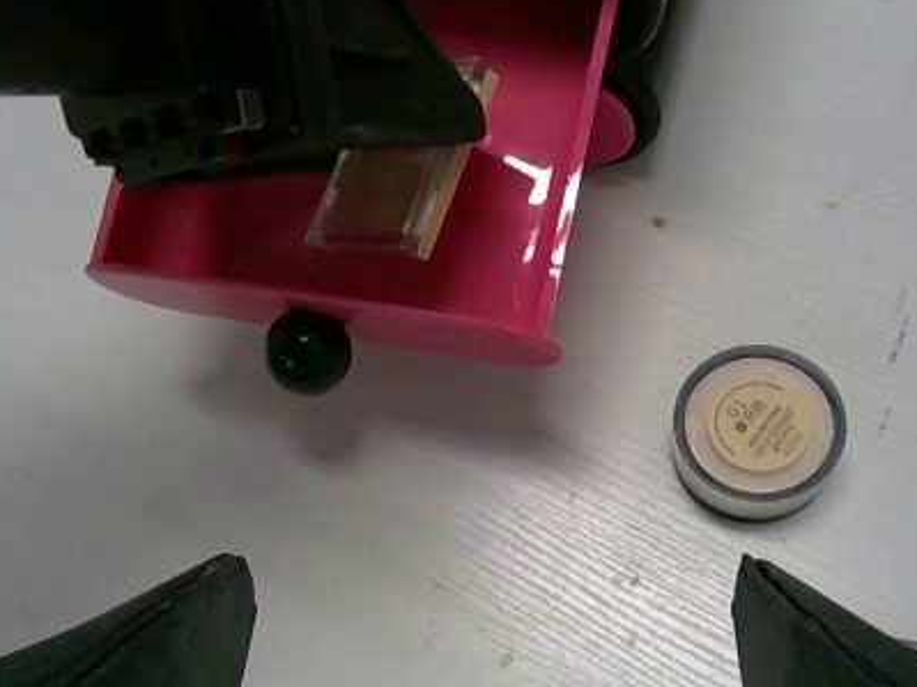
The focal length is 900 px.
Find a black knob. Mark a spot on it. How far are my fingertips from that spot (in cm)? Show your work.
Where the fingertips would meet: pixel (491, 580), depth ≈ 14.9 cm
Black knob: pixel (311, 352), depth ≈ 30.8 cm
Ahead = object depth − fingertip depth = 30.8 − 14.9 = 15.9 cm
Right of the fingertips ≈ -6.8 cm
Down from the fingertips ≈ -6.0 cm
Total distance = √(ahead² + right² + down²) = √(15.9² + (-6.8)² + (-6.0)²) = 18.3 cm
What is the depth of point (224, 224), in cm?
34.8
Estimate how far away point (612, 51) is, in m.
0.325
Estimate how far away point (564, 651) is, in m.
0.335
